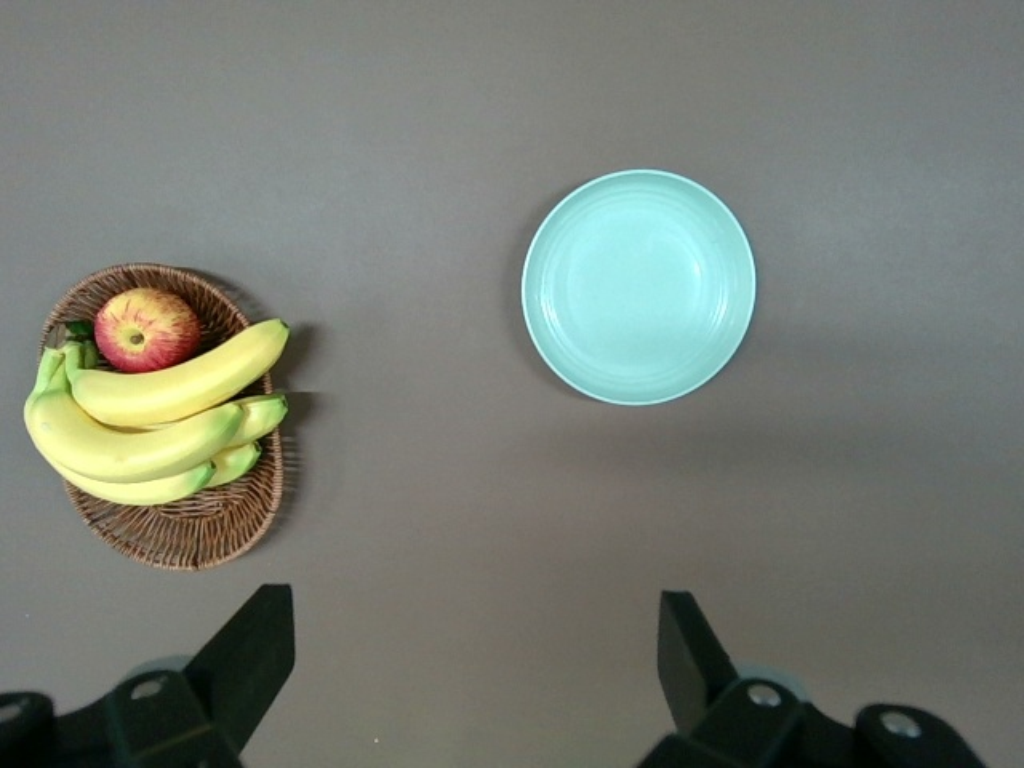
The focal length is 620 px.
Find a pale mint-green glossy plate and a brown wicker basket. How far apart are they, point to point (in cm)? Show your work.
Pale mint-green glossy plate: pixel (637, 272), depth ≈ 54.5 cm
Brown wicker basket: pixel (200, 532), depth ≈ 58.4 cm
Offset in the image plane ≈ 47.0 cm
Depth offset = 58.4 - 54.5 = 3.9 cm
Total distance = sqrt(offset in the image plane^2 + depth offset^2) = sqrt(47.0^2 + 3.9^2) = 47.2 cm
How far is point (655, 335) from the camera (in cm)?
55.4
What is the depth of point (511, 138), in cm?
53.0
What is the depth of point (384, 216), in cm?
54.2
